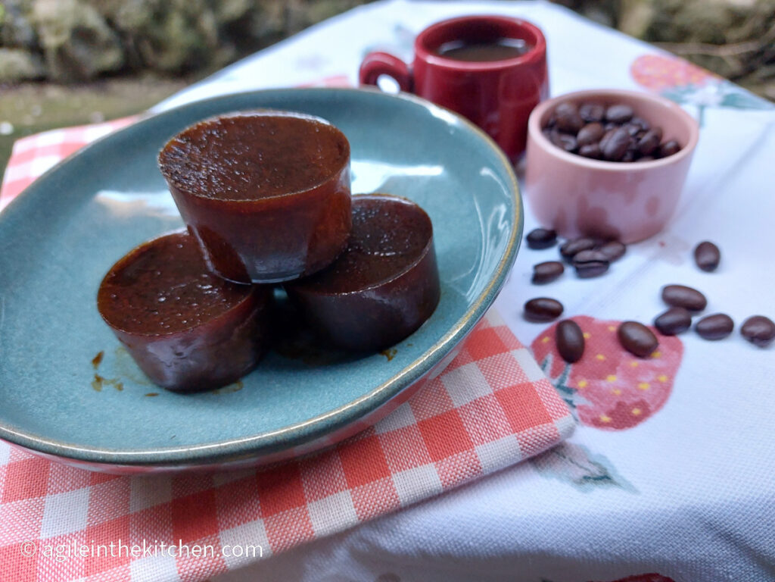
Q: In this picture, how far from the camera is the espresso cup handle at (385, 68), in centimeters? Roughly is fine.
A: 33 centimeters
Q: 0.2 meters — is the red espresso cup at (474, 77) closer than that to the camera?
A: No
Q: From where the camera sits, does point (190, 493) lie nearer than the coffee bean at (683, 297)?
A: Yes
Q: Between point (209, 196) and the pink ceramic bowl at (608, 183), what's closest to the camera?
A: Point (209, 196)
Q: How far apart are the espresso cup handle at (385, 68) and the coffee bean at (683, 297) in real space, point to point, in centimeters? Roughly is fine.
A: 14 centimeters
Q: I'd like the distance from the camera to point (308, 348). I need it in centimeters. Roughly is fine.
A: 25 centimeters
